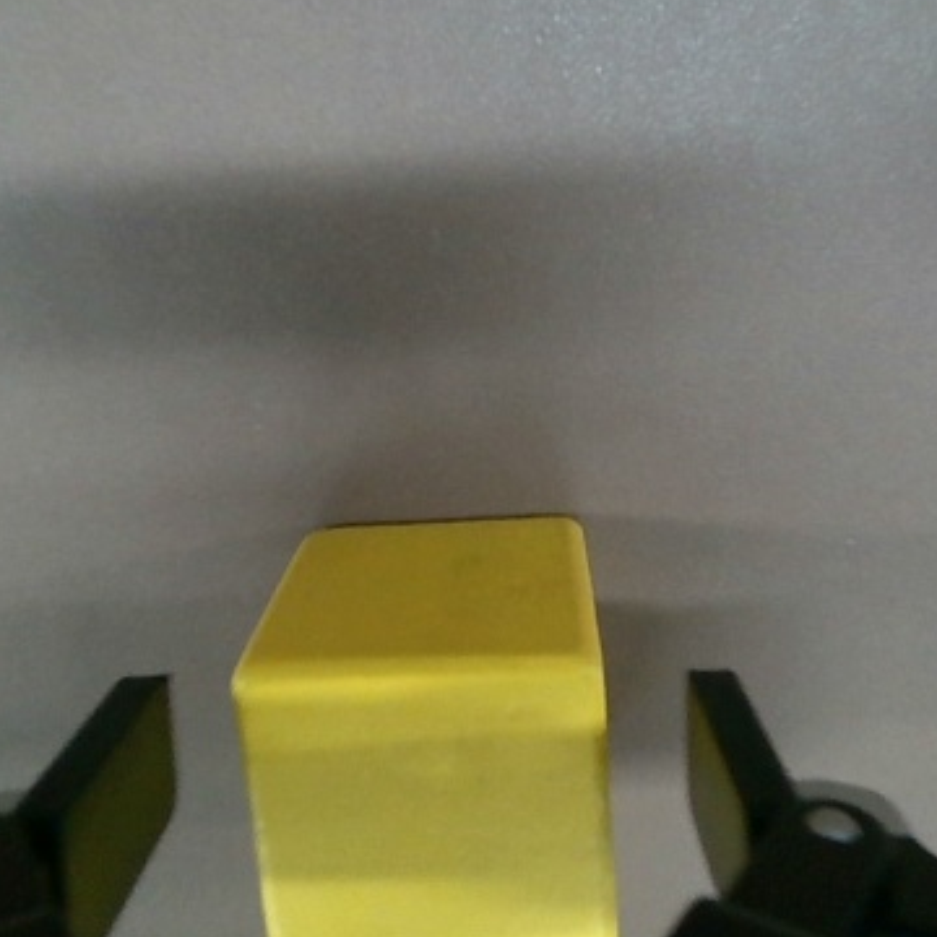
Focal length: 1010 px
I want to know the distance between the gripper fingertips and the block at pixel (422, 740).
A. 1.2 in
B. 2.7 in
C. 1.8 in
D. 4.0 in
A
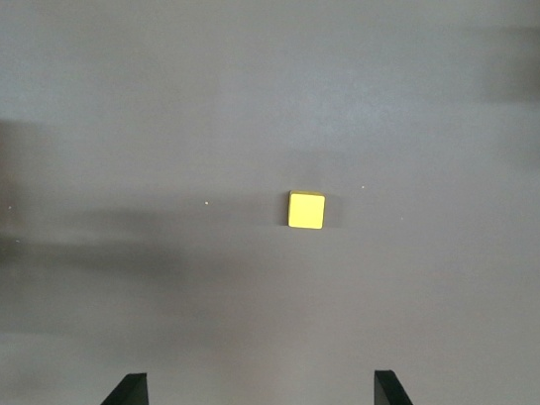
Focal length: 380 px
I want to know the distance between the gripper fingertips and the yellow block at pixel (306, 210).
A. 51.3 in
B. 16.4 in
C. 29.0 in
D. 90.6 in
B
